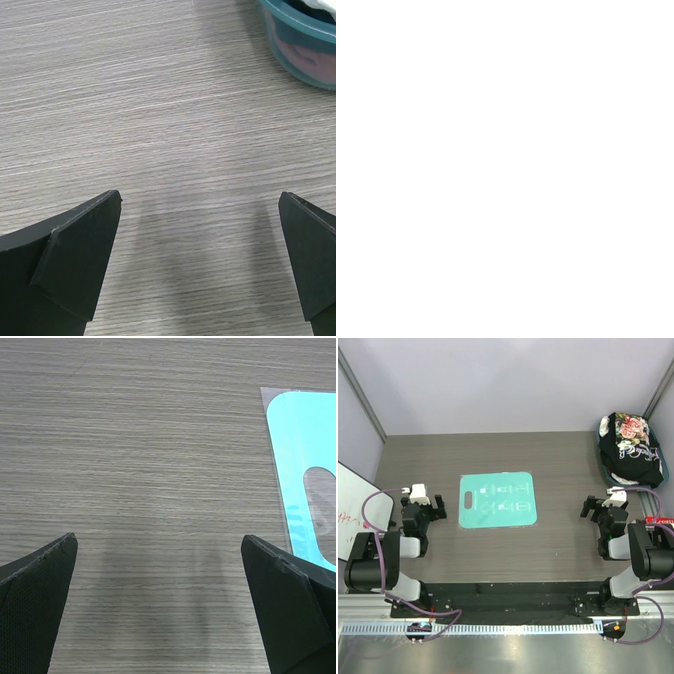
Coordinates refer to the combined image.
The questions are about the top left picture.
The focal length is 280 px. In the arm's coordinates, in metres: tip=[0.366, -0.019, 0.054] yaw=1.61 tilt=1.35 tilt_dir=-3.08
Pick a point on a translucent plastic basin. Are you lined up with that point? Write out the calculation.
Translucent plastic basin: at (329, 61)
Going straight down, the gripper lands at: (204, 219)
Gap right in the picture ≈ 0.082 m
Gap up in the picture ≈ 0.083 m
Picture right, in the arm's axes = (cos(yaw), sin(yaw)) = (cos(1.61), sin(1.61)) = (-0.039, 0.999)
Picture up, in the arm's axes = (-sin(yaw), cos(yaw)) = (-0.999, -0.039)
Move = gap right * picture right + gap up * picture up = 0.082 * (-0.039, 0.999) + 0.083 * (-0.999, -0.039) = (-0.086, 0.079) m
New position = tip + move = (0.366, -0.019) + (-0.086, 0.079) = (0.280, 0.060) m
Distance to move = sqrt((-0.086)^2 + 0.079^2) = 0.117 m
Lined up (within 0.02 m)? 0.117 >= 0.02, so no
